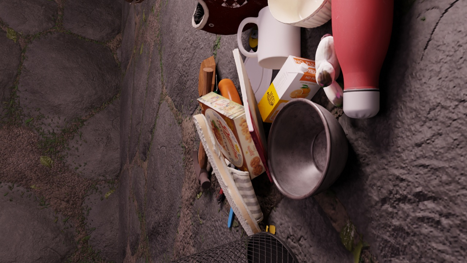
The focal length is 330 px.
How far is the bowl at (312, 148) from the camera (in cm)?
49.4
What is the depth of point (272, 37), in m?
0.55
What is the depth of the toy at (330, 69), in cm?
47.6
